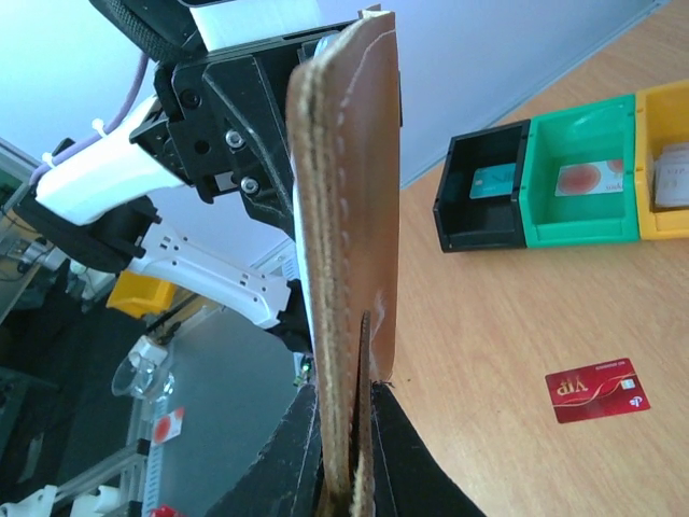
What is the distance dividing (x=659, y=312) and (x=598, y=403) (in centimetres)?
11.6

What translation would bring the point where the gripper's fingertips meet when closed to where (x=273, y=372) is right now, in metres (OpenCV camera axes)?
(-0.118, 0.169, 0.640)

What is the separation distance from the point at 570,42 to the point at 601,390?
0.619 metres

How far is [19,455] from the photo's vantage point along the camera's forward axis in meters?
2.996

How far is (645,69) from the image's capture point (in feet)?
1.994

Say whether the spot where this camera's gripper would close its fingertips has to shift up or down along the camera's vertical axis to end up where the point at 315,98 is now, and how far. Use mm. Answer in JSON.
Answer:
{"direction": "up", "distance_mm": 54}

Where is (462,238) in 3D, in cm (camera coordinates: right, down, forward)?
(16.9, -2.3, 59.1)

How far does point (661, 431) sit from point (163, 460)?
30.66 inches

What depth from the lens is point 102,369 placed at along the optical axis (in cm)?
303.3

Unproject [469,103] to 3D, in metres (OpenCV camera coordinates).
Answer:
(0.240, -0.283, 0.787)

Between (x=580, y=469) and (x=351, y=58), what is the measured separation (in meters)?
0.480

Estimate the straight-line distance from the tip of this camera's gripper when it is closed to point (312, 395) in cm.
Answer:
1.6

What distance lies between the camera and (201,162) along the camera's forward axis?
0.199m

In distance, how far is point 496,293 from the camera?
56.4 centimetres

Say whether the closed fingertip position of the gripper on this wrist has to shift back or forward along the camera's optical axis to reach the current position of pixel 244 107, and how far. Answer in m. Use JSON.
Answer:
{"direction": "forward", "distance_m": 0.053}

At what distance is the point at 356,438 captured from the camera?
7.3 centimetres

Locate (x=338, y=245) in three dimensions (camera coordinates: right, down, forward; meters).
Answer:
(0.000, -0.001, 0.062)

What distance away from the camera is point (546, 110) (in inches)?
26.85

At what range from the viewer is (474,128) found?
2.706 ft

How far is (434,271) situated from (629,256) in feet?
0.824

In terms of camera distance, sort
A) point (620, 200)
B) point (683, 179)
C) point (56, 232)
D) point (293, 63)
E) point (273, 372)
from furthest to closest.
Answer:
1. point (273, 372)
2. point (620, 200)
3. point (683, 179)
4. point (56, 232)
5. point (293, 63)

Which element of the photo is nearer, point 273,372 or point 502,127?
point 502,127

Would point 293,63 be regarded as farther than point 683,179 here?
No

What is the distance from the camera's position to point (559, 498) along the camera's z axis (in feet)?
1.342

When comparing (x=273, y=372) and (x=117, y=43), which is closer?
(x=117, y=43)

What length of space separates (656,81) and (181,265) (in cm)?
68.8

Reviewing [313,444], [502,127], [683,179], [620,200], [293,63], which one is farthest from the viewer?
[502,127]
